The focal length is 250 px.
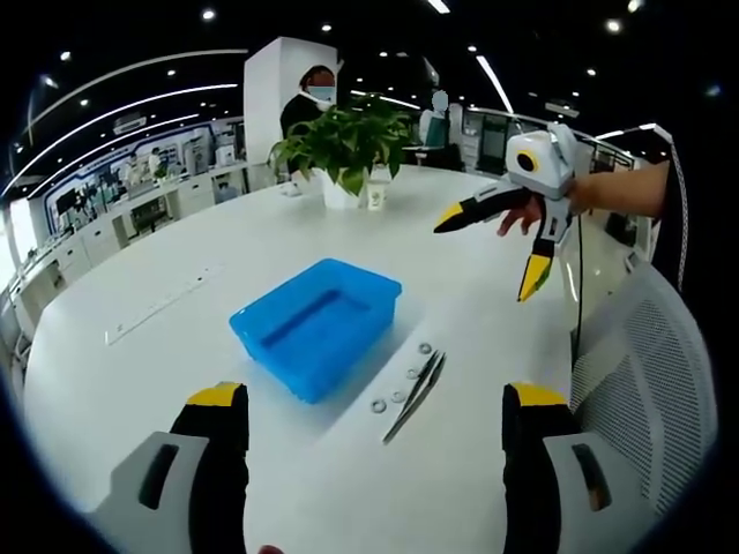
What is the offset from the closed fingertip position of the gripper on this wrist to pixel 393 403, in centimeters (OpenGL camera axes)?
(1.4, -6.0, -9.5)

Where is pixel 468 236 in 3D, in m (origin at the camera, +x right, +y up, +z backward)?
(0.227, 0.104, -0.554)

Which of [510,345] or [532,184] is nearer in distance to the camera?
[532,184]

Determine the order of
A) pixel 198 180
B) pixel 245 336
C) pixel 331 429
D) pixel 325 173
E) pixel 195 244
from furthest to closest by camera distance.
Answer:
pixel 198 180 → pixel 325 173 → pixel 195 244 → pixel 245 336 → pixel 331 429

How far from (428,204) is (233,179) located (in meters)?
3.835

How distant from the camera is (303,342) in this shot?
0.270 m

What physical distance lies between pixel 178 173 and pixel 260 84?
1727mm

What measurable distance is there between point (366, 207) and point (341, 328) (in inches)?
19.61

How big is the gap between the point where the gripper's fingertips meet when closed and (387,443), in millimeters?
102

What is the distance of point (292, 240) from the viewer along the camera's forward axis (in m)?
0.512

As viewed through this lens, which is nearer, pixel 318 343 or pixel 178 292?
pixel 318 343

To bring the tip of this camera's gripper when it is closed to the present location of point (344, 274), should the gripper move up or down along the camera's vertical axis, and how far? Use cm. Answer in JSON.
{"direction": "up", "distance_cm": 6.5}

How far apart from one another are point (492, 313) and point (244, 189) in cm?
406.4

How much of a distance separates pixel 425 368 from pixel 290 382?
13.9 centimetres

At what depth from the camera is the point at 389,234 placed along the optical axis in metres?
0.538

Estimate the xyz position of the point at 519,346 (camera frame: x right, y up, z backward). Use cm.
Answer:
(18.4, -8.6, -26.2)

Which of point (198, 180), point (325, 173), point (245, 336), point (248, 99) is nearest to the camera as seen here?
point (245, 336)

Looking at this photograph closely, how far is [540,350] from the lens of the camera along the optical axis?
25.4 cm

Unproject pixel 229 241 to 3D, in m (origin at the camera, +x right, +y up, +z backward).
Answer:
(-0.355, 0.091, -0.517)

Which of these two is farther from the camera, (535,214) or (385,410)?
(535,214)

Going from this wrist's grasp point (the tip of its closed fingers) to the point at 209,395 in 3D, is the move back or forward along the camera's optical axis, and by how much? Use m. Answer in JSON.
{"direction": "back", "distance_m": 0.035}

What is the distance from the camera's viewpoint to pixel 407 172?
4.481 feet

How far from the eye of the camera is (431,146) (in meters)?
1.530

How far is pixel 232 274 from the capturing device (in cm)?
39.6

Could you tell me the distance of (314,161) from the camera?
53.6 centimetres

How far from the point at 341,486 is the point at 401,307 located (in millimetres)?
238

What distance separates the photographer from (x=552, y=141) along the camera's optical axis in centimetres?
17.5
